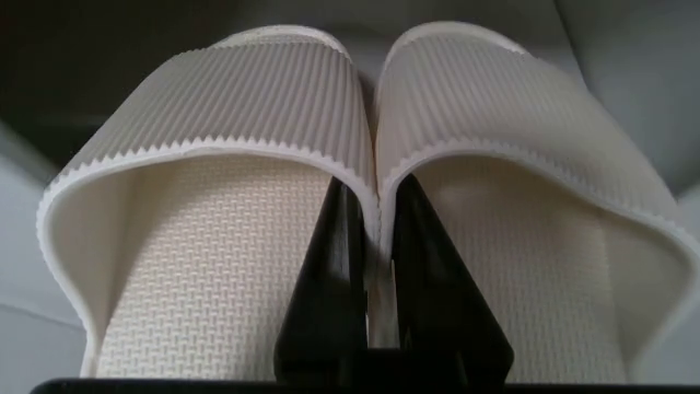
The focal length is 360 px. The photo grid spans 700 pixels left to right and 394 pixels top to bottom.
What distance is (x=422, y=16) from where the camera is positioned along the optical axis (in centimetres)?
23.0

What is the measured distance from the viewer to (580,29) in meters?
0.22

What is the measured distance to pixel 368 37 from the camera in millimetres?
233

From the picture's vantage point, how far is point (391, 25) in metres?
0.23
